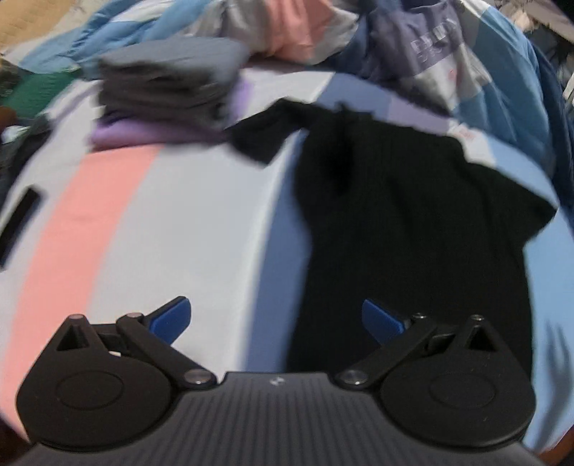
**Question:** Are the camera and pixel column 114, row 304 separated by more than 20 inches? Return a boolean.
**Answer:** False

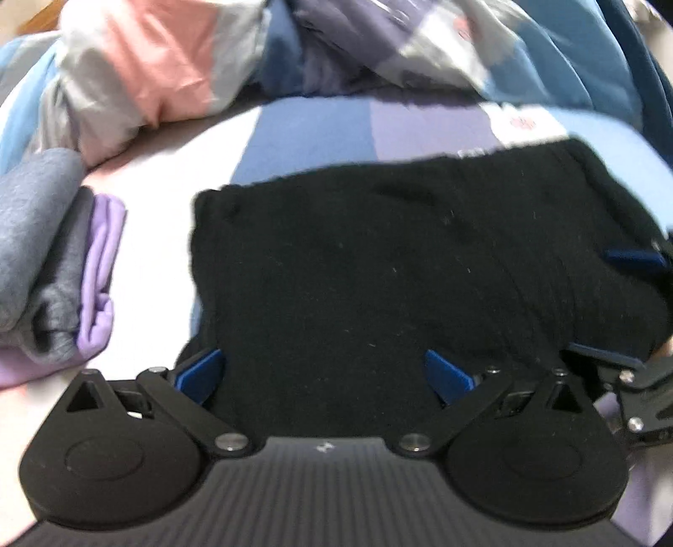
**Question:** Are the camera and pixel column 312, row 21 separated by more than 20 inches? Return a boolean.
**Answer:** False

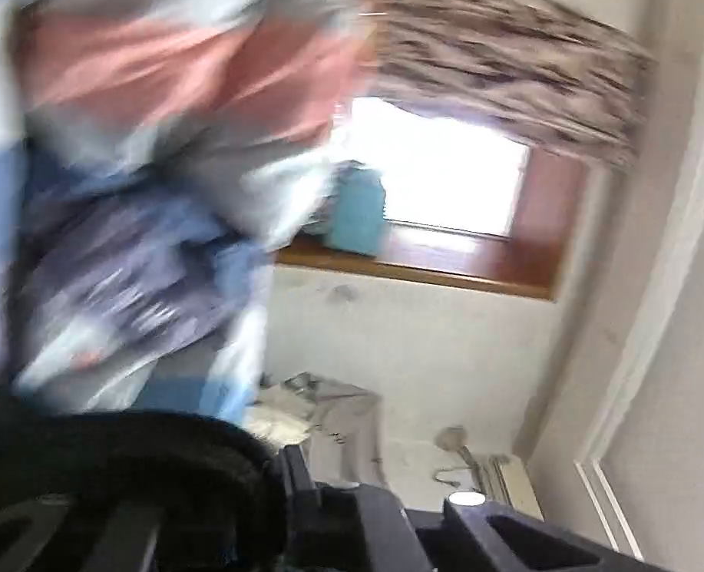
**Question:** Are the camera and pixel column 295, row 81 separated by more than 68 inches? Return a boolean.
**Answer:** False

